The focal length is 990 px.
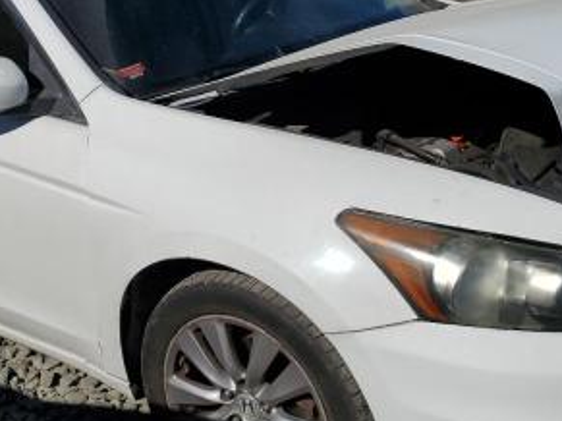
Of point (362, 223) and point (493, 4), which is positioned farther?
point (493, 4)

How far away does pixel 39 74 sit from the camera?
115 inches

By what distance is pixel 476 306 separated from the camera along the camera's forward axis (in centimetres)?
216

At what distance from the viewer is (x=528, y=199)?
7.41 ft

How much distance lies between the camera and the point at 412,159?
255 centimetres

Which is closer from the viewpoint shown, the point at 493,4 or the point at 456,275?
the point at 456,275

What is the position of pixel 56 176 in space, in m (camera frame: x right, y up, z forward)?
(-0.63, 0.09, 2.75)

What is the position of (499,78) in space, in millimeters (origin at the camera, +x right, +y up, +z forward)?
(712, 433, 3240)

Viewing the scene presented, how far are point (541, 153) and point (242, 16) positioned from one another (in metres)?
1.08

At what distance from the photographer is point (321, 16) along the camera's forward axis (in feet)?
11.2

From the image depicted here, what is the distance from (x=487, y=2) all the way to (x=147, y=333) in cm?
169

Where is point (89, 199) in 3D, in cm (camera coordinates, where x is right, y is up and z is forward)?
(-52, 3, 268)

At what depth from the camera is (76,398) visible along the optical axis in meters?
3.36

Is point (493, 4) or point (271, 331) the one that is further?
point (493, 4)

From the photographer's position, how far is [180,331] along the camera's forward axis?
2605mm

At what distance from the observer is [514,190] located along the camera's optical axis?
2.29 meters

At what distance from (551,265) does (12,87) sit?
1542 millimetres

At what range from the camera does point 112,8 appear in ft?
9.97

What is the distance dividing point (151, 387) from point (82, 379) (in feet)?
2.60

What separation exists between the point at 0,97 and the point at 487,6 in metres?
1.61

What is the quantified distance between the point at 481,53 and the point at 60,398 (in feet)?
6.03
